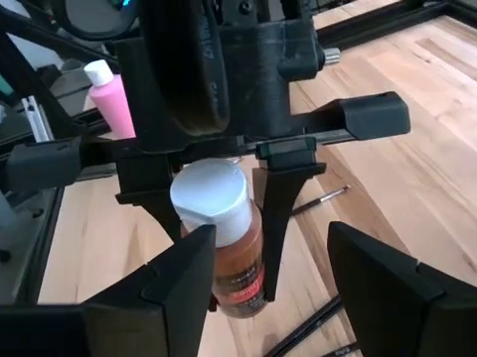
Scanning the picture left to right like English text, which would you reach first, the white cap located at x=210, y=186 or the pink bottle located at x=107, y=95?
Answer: the pink bottle
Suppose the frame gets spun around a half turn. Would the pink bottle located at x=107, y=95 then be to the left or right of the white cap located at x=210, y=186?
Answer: right
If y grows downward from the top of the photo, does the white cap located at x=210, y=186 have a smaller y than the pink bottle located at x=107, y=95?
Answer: no
